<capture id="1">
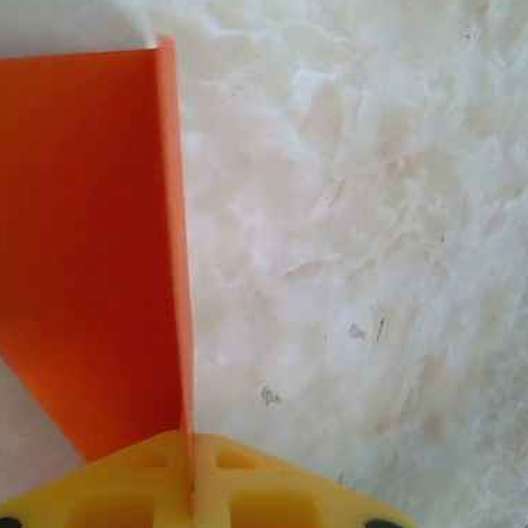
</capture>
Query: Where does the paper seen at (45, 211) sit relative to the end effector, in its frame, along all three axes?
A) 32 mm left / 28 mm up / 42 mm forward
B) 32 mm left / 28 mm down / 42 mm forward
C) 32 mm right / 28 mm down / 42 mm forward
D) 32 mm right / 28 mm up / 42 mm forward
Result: A
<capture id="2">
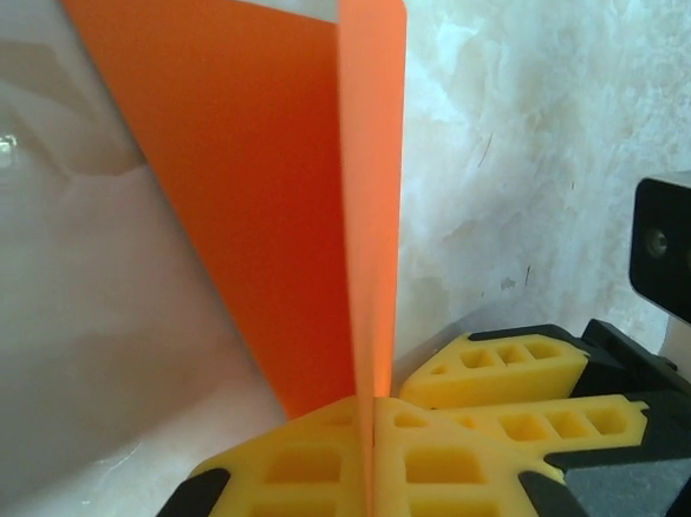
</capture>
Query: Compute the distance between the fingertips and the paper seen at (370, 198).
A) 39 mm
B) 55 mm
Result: B
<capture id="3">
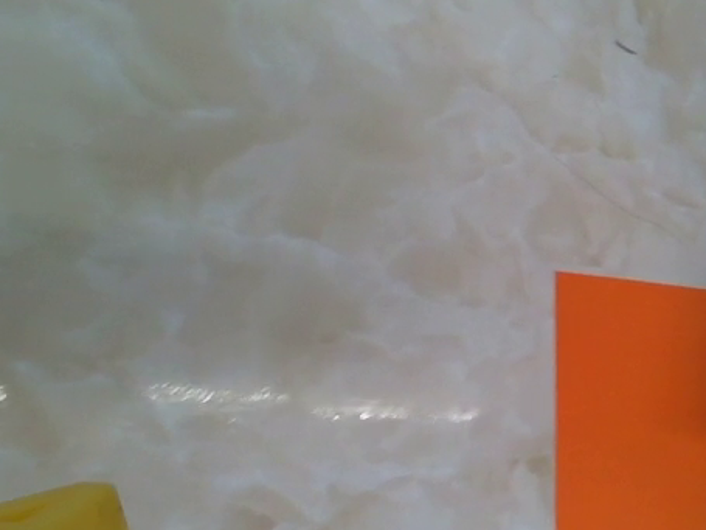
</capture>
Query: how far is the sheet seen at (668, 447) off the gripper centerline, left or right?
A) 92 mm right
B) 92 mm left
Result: A
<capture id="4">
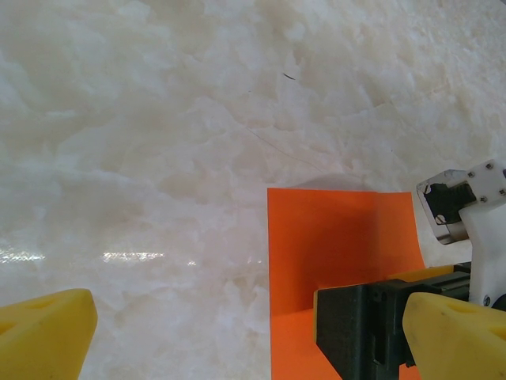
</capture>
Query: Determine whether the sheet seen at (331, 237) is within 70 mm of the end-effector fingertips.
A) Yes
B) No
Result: B
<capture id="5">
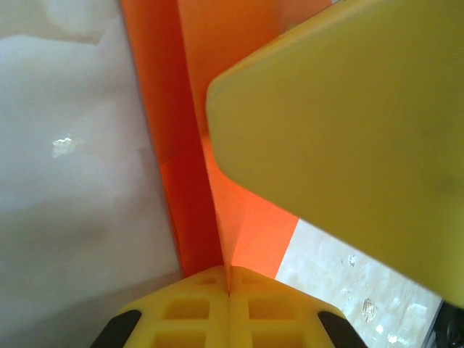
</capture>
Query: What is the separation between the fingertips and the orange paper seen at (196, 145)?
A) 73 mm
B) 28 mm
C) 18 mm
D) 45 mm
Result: D
